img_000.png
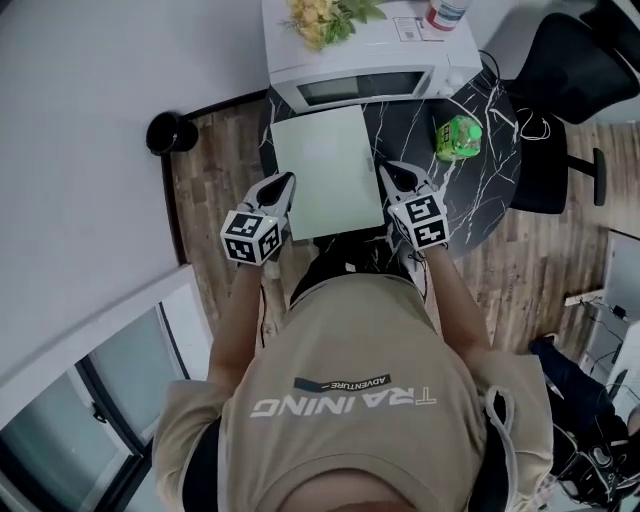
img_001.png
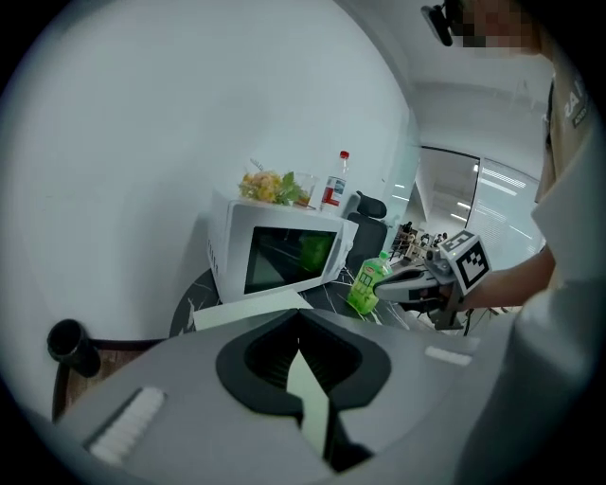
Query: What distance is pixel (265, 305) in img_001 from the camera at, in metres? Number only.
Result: 0.282
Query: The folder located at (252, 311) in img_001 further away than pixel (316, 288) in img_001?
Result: Nope
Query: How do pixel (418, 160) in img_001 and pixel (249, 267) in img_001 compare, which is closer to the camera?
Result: pixel (249, 267) in img_001
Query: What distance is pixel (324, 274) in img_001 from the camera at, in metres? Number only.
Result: 0.480
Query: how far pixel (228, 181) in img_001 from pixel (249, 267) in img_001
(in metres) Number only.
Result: 0.388
